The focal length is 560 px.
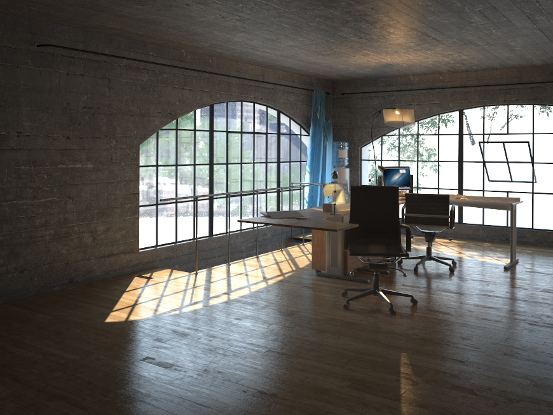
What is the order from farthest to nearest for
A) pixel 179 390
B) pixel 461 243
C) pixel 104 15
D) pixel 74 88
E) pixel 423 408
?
pixel 461 243
pixel 74 88
pixel 104 15
pixel 179 390
pixel 423 408

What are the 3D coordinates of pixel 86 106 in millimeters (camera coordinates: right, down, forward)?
(-1885, -1002, 5507)

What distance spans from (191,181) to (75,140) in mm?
33262

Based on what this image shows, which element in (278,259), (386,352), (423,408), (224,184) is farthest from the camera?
(224,184)

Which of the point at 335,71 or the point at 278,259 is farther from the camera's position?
the point at 335,71

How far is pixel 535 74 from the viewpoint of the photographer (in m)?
7.73

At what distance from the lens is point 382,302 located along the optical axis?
505cm

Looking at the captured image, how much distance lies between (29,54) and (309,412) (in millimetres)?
3935

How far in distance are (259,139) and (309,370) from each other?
3681 cm

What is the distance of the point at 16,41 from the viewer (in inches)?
191

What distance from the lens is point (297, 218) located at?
4910 millimetres

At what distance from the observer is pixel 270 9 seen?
14.9 feet

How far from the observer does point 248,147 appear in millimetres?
39595

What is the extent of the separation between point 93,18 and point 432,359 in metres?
3.94

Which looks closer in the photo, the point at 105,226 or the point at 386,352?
the point at 386,352

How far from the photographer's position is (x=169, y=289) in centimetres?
546

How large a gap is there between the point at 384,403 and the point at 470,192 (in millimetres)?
19518

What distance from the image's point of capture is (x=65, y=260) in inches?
215

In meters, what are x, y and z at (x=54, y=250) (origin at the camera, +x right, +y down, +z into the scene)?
(-2.09, 0.40, 5.36)

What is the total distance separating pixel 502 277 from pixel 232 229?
2341 centimetres

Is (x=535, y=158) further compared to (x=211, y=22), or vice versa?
(x=535, y=158)

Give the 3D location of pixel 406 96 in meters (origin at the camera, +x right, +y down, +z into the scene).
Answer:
(2.08, -1.77, 8.82)

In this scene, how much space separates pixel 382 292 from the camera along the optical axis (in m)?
4.98
